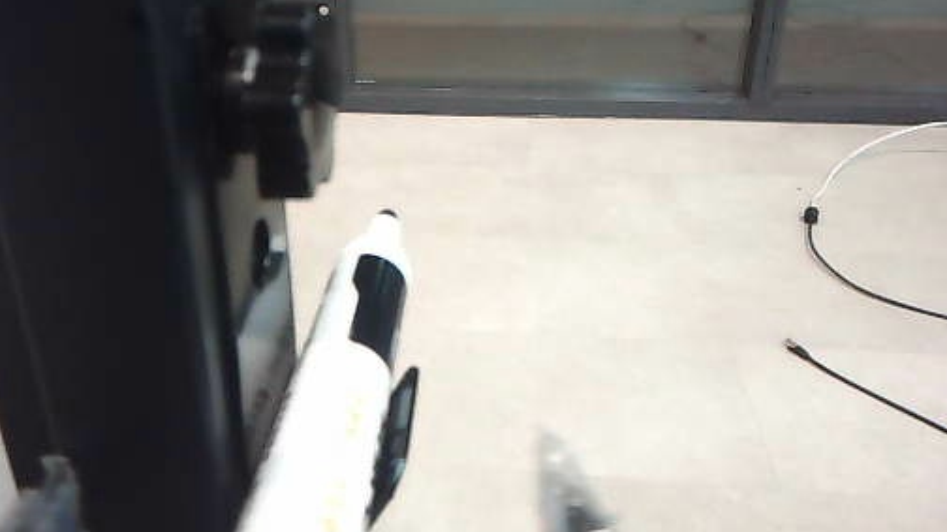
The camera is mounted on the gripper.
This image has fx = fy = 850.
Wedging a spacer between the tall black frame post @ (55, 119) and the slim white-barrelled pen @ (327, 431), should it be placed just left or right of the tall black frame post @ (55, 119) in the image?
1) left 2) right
2) right
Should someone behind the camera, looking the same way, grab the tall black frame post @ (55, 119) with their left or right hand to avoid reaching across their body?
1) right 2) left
2) left
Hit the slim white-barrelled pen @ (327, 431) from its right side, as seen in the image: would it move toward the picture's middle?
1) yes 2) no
2) no
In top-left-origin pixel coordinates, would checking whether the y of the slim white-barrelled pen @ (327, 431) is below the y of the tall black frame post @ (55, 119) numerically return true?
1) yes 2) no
2) no
